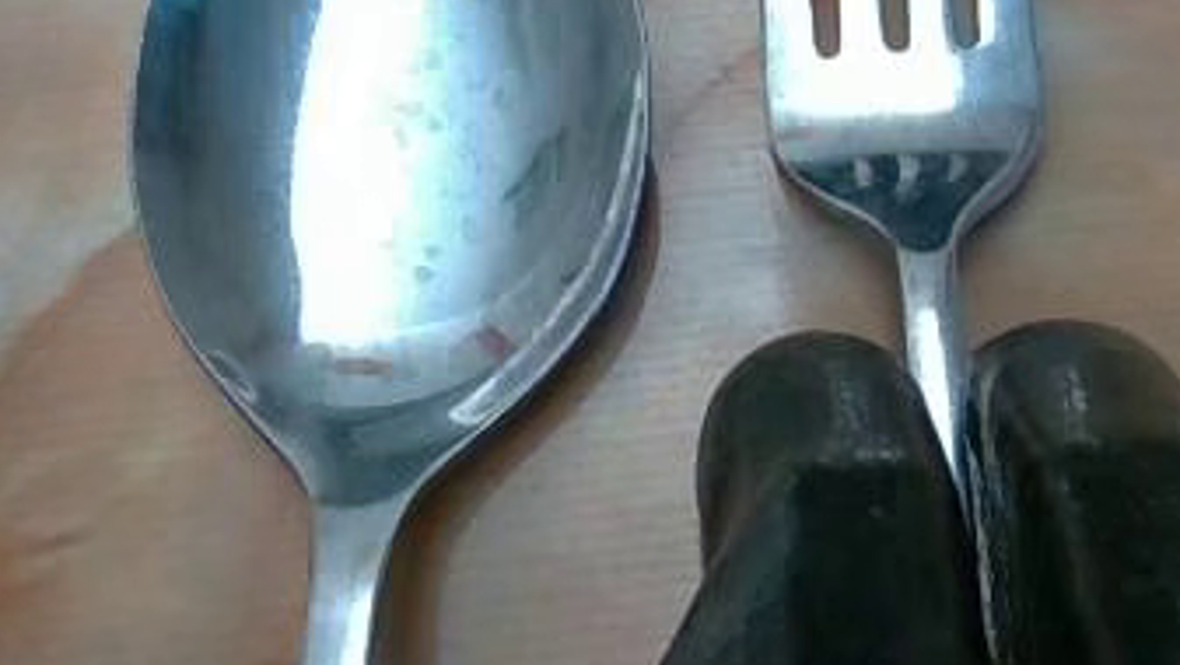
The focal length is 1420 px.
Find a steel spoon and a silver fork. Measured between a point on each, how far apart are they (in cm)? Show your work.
Steel spoon: pixel (390, 71), depth ≈ 11.0 cm
Silver fork: pixel (919, 134), depth ≈ 11.8 cm
Gap across the image ≈ 4.2 cm
Depth gap = 11.8 − 11.0 = 0.8 cm
Distance = √(gap across the image² + depth gap²) = √(4.2² + 0.8²) = 4.3 cm
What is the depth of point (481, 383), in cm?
10.6
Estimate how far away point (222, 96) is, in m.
0.11
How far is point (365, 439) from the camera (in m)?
0.10
